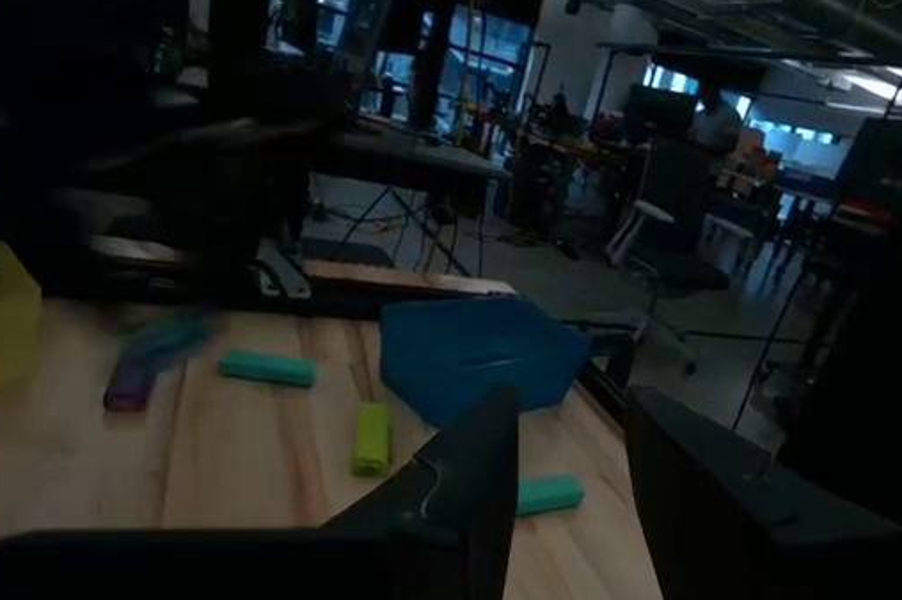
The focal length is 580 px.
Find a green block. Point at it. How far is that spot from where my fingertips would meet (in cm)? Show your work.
Where the fingertips would meet: at (576, 410), depth: about 10.9 cm
Green block: at (244, 364), depth: about 48.2 cm
Ahead = object depth - fingertip depth = 48.2 - 10.9 = 37.3 cm
Right of the fingertips: about -24.2 cm
Down from the fingertips: about 2.6 cm
Total distance = sqrt(ahead^2 + right^2 + down^2) = sqrt(37.3^2 + (-24.2)^2 + 2.6^2) = 44.5 cm
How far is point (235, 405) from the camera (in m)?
0.447
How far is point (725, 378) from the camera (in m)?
3.160
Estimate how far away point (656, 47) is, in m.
5.163
